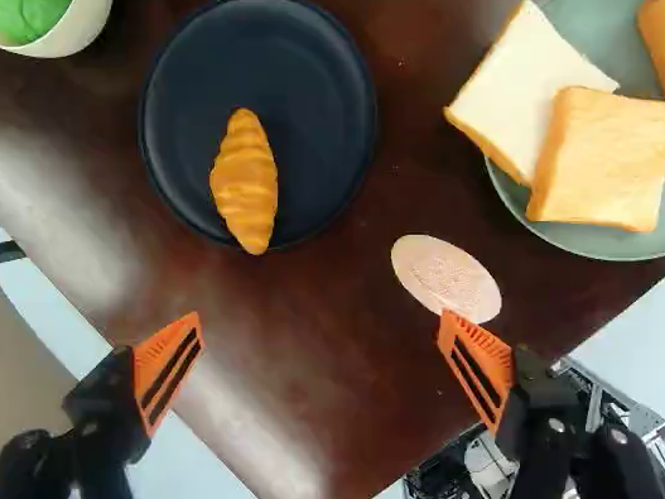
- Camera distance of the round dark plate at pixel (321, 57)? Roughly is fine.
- 31 centimetres
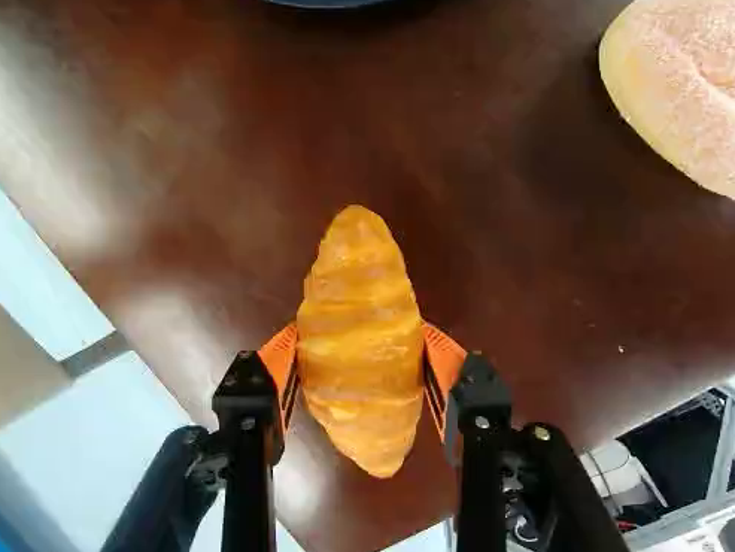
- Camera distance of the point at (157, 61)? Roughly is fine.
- 21 centimetres
